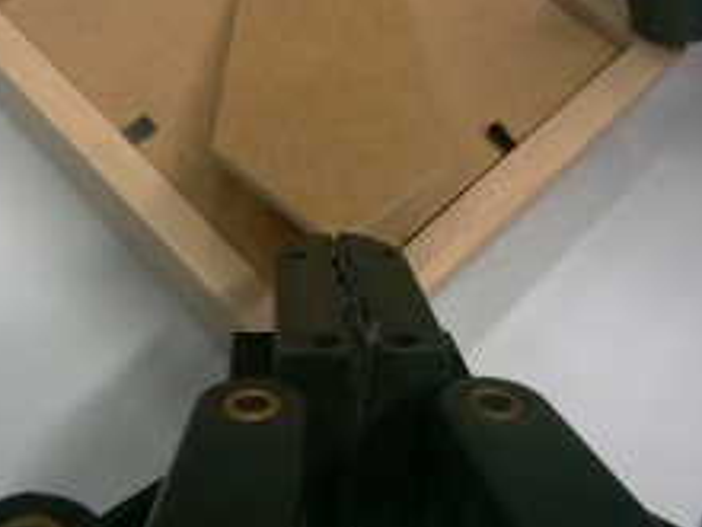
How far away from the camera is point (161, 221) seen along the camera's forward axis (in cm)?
12.6

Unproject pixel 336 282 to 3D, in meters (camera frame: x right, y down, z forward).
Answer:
(-0.002, 0.003, 0.093)

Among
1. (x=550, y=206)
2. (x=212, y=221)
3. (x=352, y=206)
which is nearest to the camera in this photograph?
(x=352, y=206)

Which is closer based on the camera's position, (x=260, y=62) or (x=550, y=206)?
(x=260, y=62)

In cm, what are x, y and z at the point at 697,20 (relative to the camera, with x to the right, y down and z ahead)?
(6.9, -4.9, 14.9)

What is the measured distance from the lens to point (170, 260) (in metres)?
0.131

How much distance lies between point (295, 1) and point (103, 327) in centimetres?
8.2

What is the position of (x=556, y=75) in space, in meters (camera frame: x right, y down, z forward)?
(0.045, -0.042, 0.160)

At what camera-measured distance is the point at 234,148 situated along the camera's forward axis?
0.125m

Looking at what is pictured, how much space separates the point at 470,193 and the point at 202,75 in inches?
2.40

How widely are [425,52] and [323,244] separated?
0.207 ft

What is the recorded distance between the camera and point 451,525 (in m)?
0.075

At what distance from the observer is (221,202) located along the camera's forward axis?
0.438 ft

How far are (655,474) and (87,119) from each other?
138mm

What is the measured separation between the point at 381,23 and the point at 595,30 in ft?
0.170

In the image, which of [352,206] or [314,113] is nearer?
[352,206]

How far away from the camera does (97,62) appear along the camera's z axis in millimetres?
142

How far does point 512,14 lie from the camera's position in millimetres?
166

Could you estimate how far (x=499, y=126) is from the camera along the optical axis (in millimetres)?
150

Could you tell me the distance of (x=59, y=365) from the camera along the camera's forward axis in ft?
0.463

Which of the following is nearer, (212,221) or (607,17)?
(212,221)

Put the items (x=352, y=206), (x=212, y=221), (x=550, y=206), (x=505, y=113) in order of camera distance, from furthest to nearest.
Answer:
(x=550, y=206)
(x=505, y=113)
(x=212, y=221)
(x=352, y=206)

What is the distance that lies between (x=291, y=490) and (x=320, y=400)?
0.72 inches
